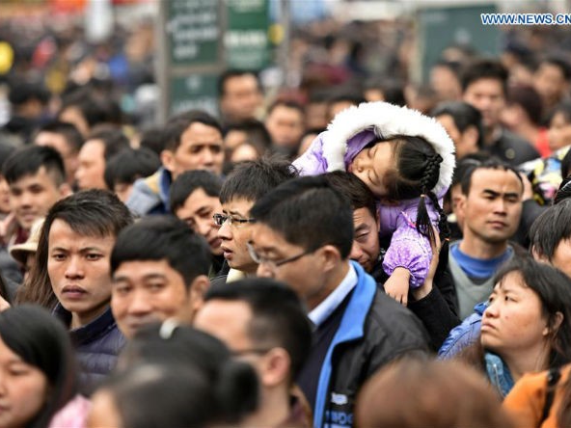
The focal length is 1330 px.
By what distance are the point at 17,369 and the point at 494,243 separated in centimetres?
371

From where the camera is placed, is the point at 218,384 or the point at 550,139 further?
the point at 550,139

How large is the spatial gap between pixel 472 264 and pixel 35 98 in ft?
26.9

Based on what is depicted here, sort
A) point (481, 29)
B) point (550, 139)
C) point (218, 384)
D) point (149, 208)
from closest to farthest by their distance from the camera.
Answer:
1. point (218, 384)
2. point (149, 208)
3. point (550, 139)
4. point (481, 29)

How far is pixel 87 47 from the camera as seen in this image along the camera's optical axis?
31.5m

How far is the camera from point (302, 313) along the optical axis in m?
4.22

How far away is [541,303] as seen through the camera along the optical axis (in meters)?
5.06

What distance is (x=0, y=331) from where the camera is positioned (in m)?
4.41

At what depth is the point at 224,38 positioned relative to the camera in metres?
13.5

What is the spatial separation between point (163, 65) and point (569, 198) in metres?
7.46

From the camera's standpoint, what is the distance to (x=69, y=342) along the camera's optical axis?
446 centimetres

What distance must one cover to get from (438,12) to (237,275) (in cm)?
1126

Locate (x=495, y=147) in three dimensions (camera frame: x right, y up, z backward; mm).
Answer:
(1645, 526, -10464)

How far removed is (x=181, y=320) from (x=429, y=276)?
1486 millimetres

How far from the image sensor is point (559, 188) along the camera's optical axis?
662 centimetres

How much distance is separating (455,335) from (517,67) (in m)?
11.8

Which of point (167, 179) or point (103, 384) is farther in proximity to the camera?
point (167, 179)

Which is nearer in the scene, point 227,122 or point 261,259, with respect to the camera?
point 261,259

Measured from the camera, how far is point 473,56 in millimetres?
15775

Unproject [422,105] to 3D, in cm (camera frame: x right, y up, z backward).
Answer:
(129, 102, -1251)

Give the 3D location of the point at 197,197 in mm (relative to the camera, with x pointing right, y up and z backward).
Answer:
(-502, 96, -7573)

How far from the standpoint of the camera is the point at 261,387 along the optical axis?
152 inches

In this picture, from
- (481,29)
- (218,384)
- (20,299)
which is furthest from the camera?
(481,29)
